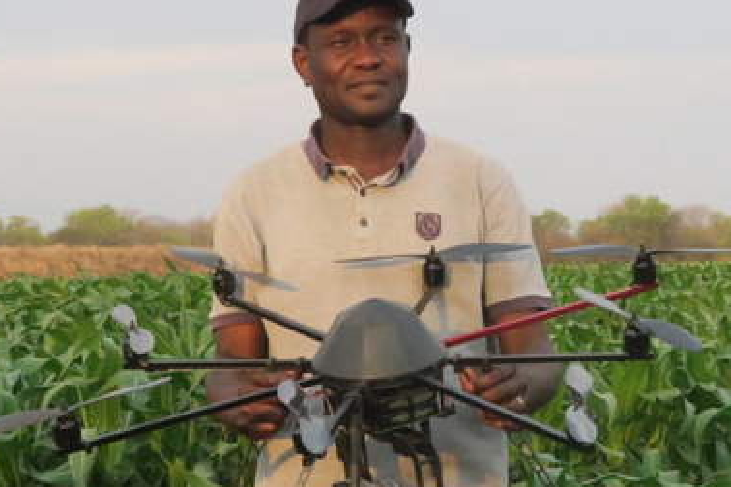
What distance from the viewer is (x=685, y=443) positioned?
535 cm

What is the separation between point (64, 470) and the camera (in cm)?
434

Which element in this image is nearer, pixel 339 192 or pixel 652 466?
pixel 339 192

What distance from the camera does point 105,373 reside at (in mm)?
5084

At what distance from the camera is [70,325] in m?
7.01

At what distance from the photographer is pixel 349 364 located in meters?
1.64

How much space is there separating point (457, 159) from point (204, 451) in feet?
8.23

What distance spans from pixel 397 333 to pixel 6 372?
3714 mm

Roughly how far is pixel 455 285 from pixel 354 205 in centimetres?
21

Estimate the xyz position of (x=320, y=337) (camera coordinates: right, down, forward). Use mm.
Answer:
(-52, 109, 1788)

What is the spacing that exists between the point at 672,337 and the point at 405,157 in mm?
940

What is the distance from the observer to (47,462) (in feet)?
15.0

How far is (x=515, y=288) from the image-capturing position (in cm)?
248

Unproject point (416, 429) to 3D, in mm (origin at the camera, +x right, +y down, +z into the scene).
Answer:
(61, 221, 1829)

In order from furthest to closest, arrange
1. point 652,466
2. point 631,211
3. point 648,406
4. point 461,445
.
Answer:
point 631,211 → point 648,406 → point 652,466 → point 461,445

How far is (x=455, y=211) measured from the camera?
251 cm

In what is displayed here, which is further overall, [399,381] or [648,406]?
[648,406]

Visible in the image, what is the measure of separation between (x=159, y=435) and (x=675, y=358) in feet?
6.69

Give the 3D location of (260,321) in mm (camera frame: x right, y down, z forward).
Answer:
(-167, 125, 2463)

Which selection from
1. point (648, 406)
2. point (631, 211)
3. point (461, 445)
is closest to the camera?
point (461, 445)

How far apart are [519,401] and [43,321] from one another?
5.67 m

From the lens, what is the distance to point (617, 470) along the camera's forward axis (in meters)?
5.10

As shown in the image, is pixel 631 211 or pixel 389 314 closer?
pixel 389 314
